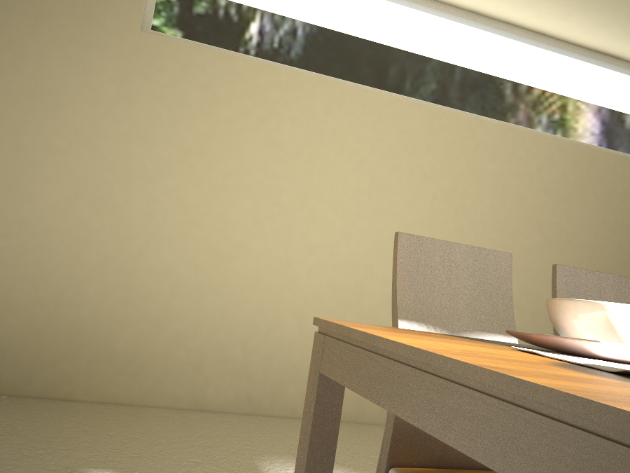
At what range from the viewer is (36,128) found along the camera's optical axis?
3536 millimetres

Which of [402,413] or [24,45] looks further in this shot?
[24,45]

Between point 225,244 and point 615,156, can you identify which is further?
point 615,156

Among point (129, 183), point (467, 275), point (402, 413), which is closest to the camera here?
point (402, 413)

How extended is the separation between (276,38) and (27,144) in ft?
5.52

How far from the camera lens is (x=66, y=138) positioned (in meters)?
3.58

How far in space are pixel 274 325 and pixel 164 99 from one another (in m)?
1.54

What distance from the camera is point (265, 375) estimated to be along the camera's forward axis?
3898 millimetres

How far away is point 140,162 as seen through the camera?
371cm

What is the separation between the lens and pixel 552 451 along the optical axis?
0.57 metres

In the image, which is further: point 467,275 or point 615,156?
point 615,156

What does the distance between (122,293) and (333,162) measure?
1558mm

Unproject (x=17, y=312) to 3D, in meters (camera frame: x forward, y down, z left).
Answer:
(3.47, 0.43, 1.67)

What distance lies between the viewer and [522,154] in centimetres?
454

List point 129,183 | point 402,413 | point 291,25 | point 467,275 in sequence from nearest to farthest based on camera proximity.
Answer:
point 402,413
point 467,275
point 129,183
point 291,25

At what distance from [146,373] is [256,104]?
178 cm

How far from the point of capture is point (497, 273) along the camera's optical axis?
164 cm

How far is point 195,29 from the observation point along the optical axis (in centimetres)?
395

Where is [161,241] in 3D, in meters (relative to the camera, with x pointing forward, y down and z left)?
(3.73, 0.03, 0.92)

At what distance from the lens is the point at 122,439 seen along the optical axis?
9.64 feet

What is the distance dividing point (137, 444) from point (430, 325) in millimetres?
1934

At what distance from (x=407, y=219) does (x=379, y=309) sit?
0.64 m

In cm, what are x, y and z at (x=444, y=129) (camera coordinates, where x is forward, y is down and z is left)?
(434, -75, -91)
